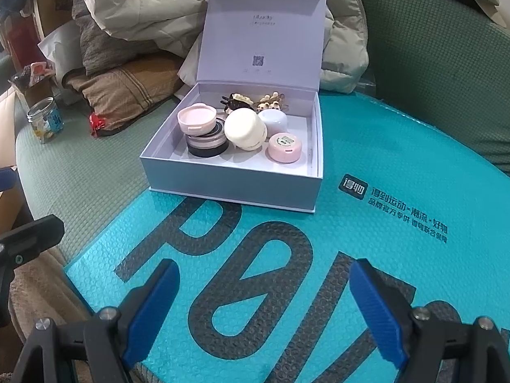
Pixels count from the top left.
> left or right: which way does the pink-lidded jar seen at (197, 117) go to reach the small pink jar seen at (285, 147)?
right
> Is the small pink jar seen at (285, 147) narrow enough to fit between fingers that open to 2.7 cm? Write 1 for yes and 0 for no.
0
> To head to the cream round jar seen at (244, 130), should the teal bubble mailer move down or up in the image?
up
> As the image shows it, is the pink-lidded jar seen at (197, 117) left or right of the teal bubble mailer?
left
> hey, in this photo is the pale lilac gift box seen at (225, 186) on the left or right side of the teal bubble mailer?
left
